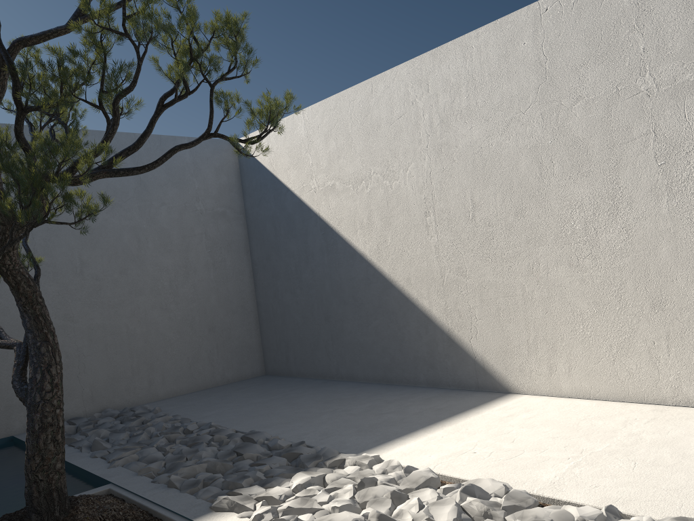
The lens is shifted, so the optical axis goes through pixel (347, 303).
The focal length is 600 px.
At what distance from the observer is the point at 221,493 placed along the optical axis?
312cm

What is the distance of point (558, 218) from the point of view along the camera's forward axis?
4.17 metres

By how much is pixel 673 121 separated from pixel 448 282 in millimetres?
1976

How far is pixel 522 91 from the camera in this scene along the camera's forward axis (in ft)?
14.0

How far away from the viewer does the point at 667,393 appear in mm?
3781

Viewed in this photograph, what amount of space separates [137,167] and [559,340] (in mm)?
3115

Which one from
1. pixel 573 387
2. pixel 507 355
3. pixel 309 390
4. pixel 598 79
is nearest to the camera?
pixel 598 79

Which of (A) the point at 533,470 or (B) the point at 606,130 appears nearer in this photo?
(A) the point at 533,470

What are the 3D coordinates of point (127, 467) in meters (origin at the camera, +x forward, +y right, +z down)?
(3.82, -1.40, 1.04)

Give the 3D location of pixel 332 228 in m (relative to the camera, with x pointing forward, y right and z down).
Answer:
(5.91, -0.14, -0.74)

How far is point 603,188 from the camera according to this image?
3.92 m

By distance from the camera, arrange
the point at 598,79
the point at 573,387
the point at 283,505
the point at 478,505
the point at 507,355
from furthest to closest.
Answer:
the point at 507,355
the point at 573,387
the point at 598,79
the point at 283,505
the point at 478,505

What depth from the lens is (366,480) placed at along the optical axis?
294 cm

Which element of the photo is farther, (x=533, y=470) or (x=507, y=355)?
(x=507, y=355)

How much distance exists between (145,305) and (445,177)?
3.31 m

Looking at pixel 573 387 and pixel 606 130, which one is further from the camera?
pixel 573 387

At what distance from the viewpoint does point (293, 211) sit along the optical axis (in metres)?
6.32

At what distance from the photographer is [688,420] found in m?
3.43

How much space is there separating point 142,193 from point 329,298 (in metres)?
2.22

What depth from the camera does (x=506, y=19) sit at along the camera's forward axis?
4.28 metres

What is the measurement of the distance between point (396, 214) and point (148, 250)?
2.66m

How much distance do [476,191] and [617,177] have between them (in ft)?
3.54

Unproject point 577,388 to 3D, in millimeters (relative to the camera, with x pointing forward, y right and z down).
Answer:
(4218, 1624, 593)
